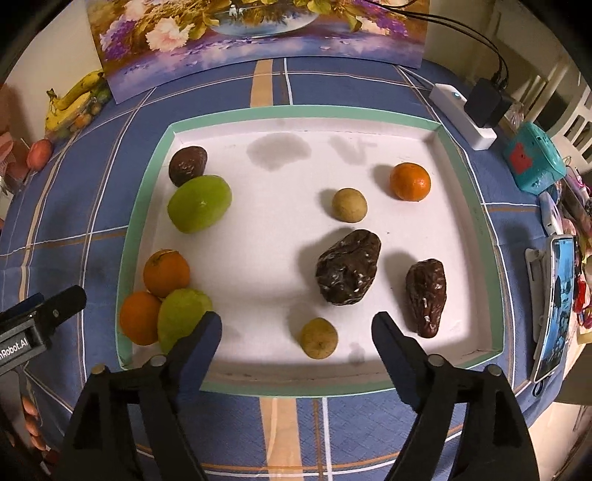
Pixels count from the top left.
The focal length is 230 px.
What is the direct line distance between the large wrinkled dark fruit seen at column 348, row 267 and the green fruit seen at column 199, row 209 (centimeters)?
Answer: 10.4
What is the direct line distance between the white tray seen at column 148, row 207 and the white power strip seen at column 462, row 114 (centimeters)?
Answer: 38.0
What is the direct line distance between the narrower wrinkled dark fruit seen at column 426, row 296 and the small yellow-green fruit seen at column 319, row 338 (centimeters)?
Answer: 7.4
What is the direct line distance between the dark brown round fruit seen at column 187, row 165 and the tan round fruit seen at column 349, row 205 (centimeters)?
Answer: 13.1
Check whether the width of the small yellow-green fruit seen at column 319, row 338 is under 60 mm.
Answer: Yes
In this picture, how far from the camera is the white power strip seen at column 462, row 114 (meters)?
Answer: 0.196
